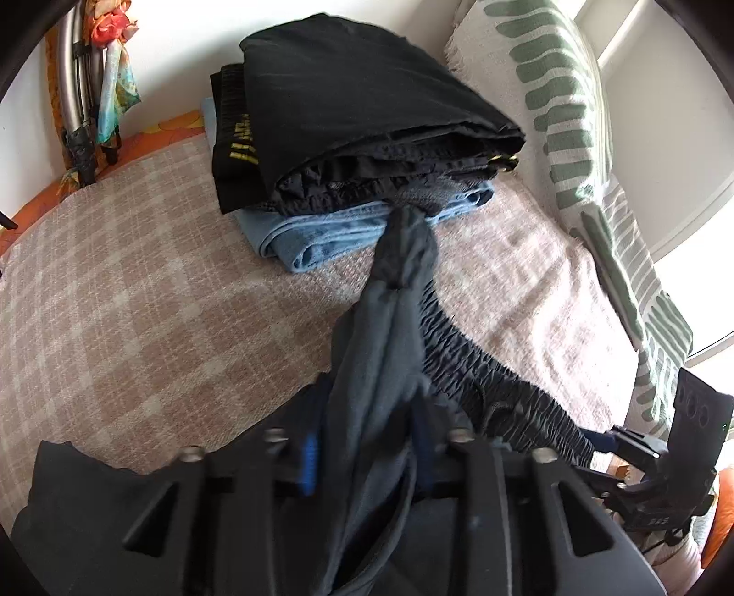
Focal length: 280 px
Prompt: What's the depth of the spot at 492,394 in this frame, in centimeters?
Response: 14.3 cm

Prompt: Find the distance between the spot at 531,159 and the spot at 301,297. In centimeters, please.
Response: 39.1 cm

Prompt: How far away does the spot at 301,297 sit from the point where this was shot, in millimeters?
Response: 150 mm

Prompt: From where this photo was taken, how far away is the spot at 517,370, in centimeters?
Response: 16.5 cm

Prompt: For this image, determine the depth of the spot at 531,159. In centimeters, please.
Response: 31.6 cm

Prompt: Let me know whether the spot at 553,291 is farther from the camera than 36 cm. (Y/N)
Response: N

